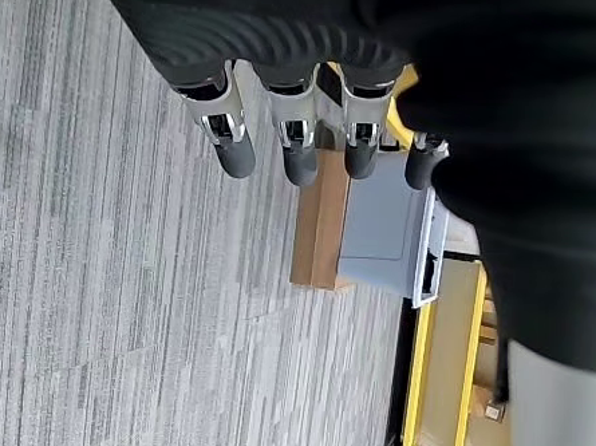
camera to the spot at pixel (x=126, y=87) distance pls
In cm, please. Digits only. 68.5
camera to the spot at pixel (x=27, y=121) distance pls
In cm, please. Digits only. 56.9
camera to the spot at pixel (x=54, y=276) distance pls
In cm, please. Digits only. 61.5
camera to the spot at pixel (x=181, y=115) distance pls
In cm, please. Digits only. 78.9
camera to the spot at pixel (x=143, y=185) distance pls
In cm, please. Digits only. 73.2
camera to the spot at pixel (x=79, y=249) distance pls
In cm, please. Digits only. 64.4
